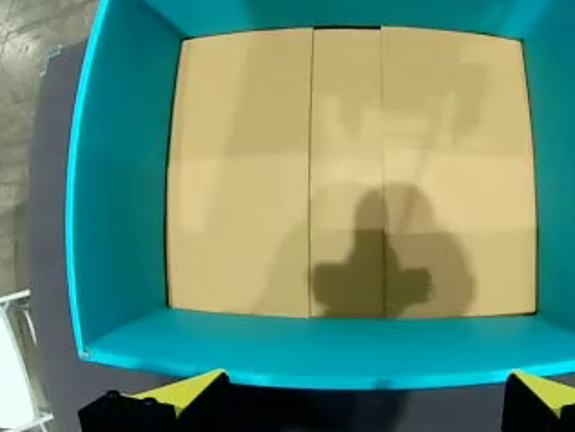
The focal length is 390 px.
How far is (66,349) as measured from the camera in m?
0.405

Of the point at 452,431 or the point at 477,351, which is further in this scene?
the point at 452,431

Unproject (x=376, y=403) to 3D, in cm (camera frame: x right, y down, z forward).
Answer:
(7.8, 17.8, 32.6)

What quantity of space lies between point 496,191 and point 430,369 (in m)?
0.191

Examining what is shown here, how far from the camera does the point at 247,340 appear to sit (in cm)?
26.9

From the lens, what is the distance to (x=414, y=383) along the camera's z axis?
189 millimetres

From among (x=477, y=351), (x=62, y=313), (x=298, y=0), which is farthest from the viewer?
(x=62, y=313)

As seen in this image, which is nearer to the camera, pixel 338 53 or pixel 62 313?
pixel 338 53

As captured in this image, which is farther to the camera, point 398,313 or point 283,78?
point 283,78

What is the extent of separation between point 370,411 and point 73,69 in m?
0.529

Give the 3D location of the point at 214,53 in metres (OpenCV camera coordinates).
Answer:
(-0.081, -0.166, 0.369)

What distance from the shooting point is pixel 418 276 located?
319mm

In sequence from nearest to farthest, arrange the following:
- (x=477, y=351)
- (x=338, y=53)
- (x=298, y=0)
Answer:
(x=477, y=351), (x=298, y=0), (x=338, y=53)

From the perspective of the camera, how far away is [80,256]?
0.245 m

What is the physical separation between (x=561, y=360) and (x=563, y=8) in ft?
0.868

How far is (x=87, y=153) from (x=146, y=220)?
97 mm

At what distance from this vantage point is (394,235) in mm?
325

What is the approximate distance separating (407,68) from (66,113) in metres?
0.405

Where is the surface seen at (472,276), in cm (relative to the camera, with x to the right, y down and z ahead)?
(16.3, 5.4, 30.9)

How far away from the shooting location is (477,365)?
0.192m

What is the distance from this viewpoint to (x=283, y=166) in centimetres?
34.9

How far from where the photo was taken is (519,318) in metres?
0.285

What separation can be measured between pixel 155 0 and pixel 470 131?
0.315 m
